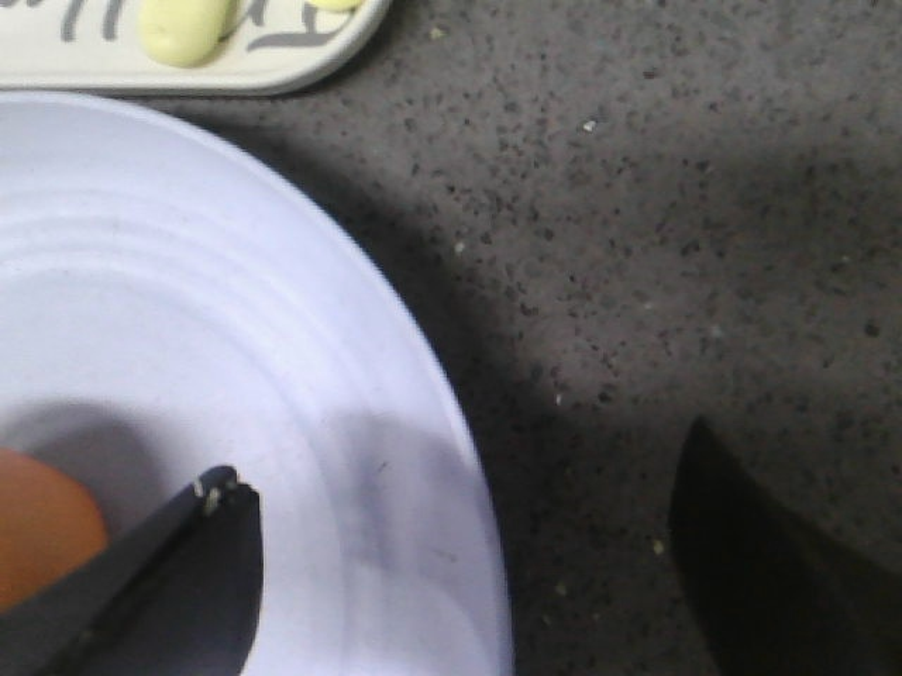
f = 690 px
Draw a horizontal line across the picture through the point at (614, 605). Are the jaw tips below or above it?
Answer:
above
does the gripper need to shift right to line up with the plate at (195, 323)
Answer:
nope
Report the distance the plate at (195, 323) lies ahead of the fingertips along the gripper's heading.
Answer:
about 5.4 centimeters
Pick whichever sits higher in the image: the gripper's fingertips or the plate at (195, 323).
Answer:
the plate at (195, 323)
